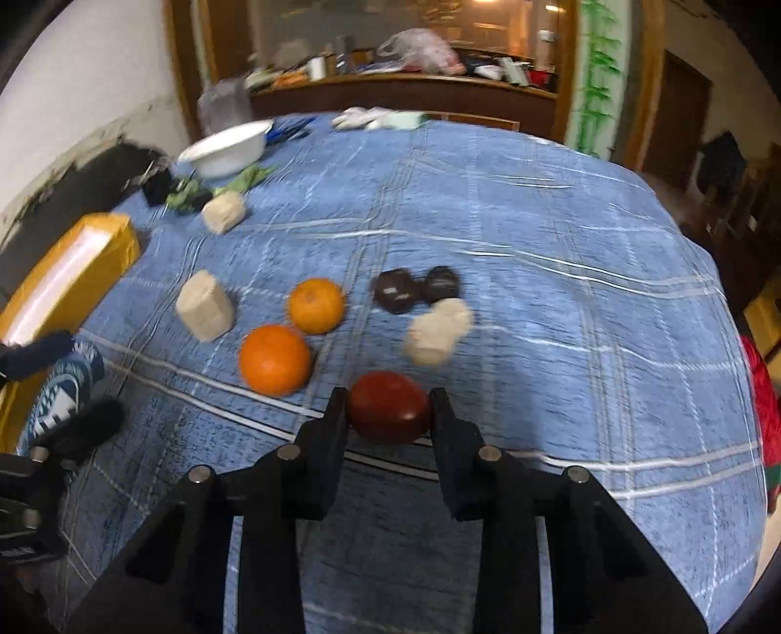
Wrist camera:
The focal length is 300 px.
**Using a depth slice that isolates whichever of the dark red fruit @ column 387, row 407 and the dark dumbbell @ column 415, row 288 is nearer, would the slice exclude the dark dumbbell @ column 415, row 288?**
Yes

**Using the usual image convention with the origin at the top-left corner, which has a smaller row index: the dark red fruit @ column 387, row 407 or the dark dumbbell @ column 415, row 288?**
The dark dumbbell

